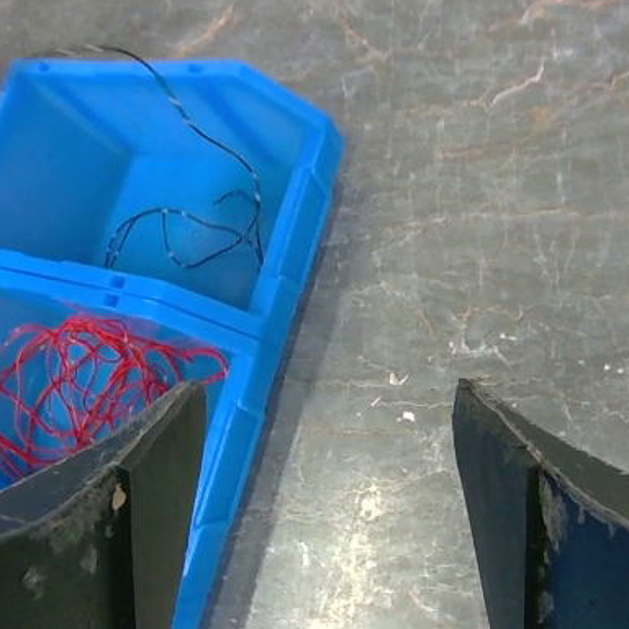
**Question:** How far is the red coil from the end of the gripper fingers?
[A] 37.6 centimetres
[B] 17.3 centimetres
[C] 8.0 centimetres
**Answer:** [A] 37.6 centimetres

